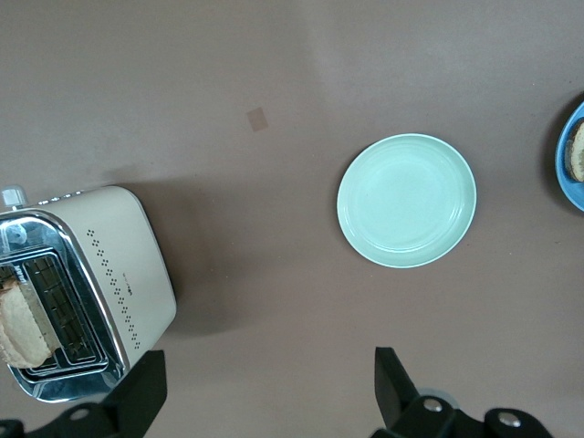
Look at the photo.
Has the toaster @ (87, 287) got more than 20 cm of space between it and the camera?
yes
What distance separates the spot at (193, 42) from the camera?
49.3 cm
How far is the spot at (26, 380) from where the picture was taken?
43.9 cm
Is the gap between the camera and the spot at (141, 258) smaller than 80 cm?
yes
